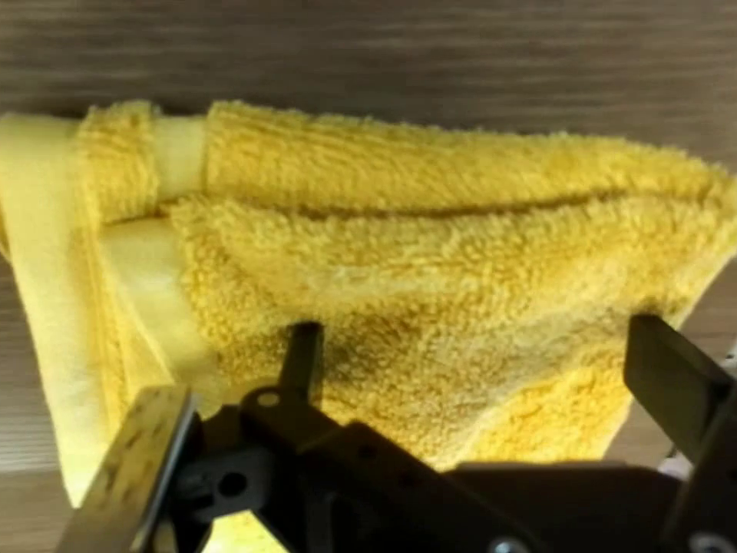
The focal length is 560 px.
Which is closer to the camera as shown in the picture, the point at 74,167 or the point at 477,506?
the point at 477,506

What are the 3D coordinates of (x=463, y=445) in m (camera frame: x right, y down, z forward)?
(0.029, 0.051, 0.170)

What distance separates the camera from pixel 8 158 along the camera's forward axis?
0.405ft

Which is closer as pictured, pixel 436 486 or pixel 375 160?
pixel 436 486

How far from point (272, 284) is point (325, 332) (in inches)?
0.80

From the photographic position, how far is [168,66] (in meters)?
0.124

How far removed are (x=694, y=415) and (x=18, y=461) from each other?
211 millimetres

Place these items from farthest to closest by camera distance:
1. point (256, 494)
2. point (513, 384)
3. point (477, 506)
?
point (513, 384) > point (256, 494) > point (477, 506)

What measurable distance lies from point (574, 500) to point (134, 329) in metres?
0.108

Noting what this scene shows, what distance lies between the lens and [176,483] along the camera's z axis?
0.097 meters

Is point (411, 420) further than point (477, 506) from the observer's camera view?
Yes

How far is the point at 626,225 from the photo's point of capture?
13.7 centimetres

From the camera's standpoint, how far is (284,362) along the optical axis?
13.4cm

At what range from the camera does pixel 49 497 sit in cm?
21.3

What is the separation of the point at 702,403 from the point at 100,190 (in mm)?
142

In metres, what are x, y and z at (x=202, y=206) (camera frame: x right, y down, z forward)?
(-0.038, -0.016, 0.129)

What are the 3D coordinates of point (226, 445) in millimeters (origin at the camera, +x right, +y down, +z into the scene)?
(-28, 33, 111)

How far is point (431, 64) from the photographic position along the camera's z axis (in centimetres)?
12.9

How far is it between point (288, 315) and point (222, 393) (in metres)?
0.028

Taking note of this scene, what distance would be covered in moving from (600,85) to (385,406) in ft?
0.329

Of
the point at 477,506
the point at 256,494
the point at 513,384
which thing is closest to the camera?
the point at 477,506

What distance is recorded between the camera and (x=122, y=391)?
15.5 cm

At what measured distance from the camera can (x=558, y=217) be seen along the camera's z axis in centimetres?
13.6
